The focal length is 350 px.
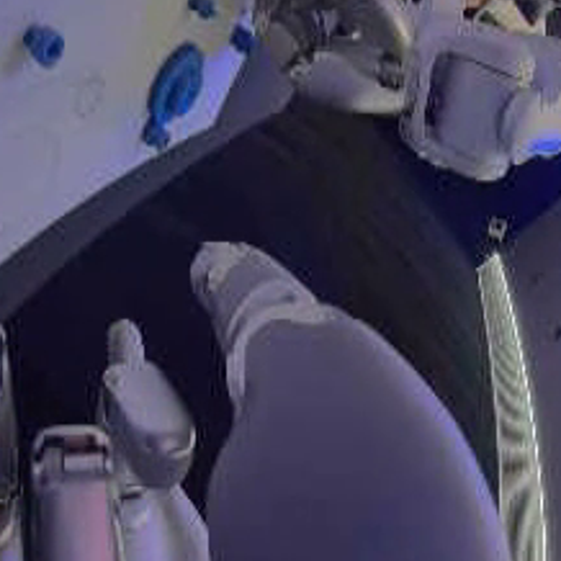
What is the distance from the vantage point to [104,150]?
251 millimetres

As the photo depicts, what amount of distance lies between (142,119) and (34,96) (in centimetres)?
13.8

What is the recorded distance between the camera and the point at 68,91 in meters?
0.172

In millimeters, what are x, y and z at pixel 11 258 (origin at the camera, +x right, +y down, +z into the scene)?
(-193, -24, 207)

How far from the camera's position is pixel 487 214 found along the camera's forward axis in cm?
272.3

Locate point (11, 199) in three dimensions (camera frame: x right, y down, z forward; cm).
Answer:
(-15.9, -5.0, 17.3)

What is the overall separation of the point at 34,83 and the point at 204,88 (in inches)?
9.41

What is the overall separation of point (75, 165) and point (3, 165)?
75mm

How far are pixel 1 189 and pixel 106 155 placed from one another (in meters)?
0.108

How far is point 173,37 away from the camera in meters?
0.242

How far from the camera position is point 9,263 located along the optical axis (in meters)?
0.208

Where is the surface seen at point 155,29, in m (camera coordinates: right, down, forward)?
(-0.078, -0.143, 0.215)

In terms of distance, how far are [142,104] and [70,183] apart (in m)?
0.080

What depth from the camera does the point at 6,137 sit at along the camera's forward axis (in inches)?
5.62

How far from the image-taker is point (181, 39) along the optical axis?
0.255 metres

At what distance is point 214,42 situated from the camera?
1.013 ft

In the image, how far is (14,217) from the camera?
184mm
